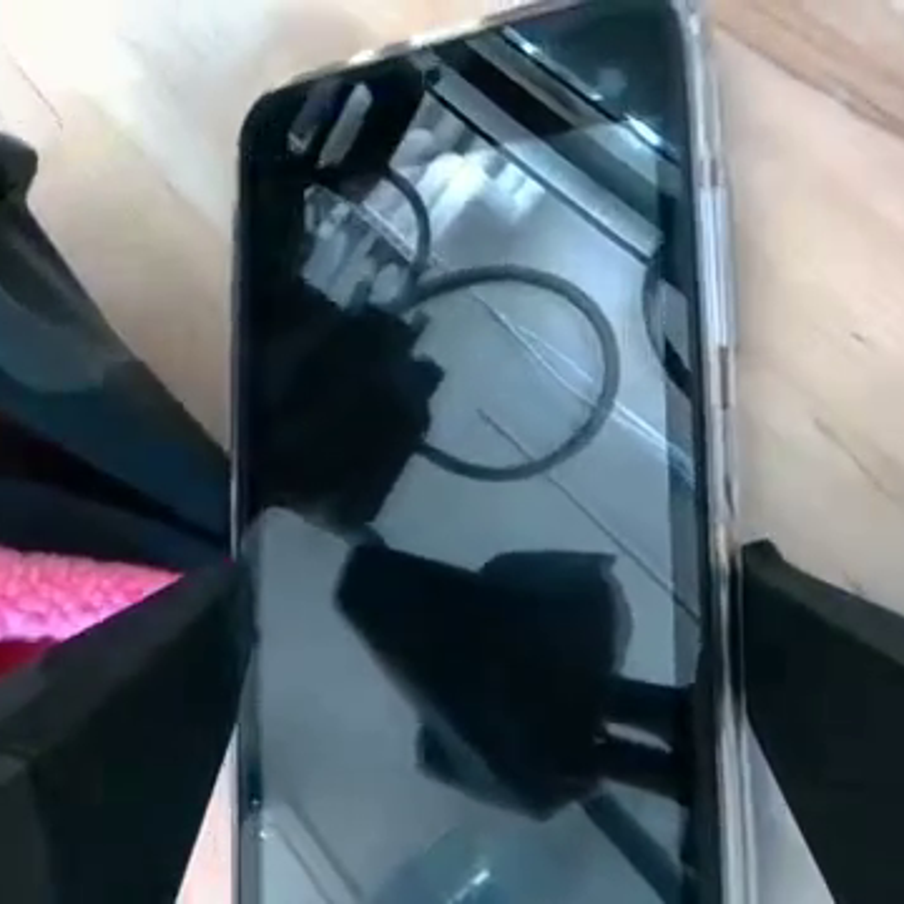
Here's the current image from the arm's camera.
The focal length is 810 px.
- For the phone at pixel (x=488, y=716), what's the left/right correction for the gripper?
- Left 0.2 centimeters
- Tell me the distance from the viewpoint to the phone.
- Approx. 10.7 centimeters
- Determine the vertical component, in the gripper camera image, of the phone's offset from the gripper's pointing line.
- Down 1.5 centimeters
